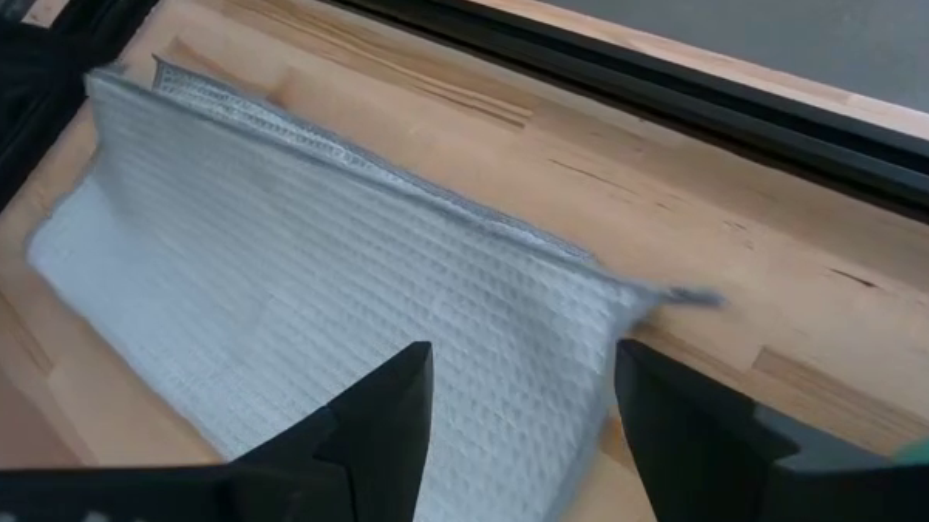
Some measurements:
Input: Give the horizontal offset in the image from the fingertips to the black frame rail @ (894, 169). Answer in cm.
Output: right by 14.3 centimetres
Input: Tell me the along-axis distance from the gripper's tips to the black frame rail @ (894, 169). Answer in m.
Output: 0.092 metres
